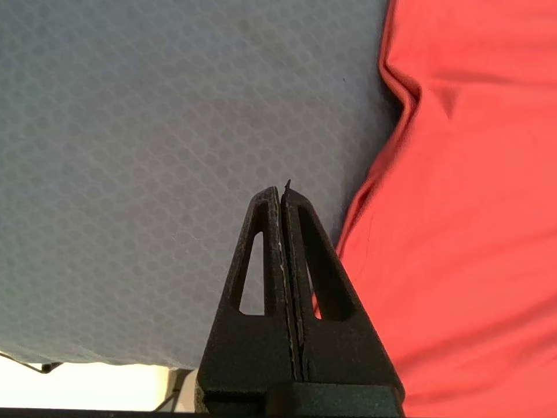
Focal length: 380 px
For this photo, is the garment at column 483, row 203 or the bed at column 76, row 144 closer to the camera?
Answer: the bed
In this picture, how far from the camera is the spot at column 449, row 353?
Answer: 26.4 centimeters
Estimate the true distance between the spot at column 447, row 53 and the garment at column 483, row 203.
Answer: 9.5 centimeters
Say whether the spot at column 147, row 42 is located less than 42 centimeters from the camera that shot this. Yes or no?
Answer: yes
